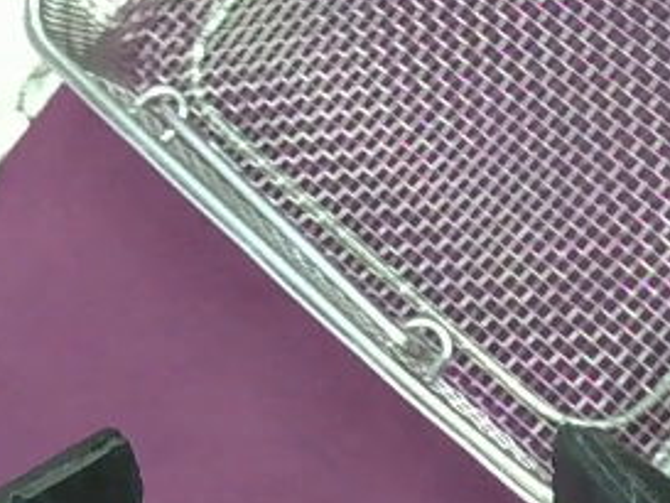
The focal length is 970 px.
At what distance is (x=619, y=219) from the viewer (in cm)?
31.9

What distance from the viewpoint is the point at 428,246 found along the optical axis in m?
0.335

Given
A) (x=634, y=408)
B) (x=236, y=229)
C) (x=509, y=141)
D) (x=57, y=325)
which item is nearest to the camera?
(x=236, y=229)

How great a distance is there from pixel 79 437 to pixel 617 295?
0.202 m

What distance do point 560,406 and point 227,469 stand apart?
0.120 m

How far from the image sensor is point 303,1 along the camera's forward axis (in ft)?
1.182

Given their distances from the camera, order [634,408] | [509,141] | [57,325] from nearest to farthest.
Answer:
1. [634,408]
2. [509,141]
3. [57,325]

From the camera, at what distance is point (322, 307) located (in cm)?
27.2

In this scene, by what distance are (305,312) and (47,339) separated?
0.336ft

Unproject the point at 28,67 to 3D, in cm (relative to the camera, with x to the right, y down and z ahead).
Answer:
(-12.1, -7.2, 39.4)

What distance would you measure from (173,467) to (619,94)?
0.204 metres

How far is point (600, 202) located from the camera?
1.058 ft

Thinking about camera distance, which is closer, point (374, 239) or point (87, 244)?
point (374, 239)

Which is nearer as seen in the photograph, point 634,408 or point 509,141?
point 634,408

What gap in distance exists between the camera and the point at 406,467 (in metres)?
0.325

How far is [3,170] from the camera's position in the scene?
1.272ft

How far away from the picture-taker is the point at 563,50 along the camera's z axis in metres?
0.334

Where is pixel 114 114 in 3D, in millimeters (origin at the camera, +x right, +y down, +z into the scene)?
(-67, -41, 300)

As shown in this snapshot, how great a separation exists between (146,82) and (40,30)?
0.189ft

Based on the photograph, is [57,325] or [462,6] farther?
[57,325]

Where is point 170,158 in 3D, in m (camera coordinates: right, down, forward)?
(-0.049, -0.027, 0.293)

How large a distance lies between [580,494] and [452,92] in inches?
9.08

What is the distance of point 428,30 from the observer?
1.132 feet
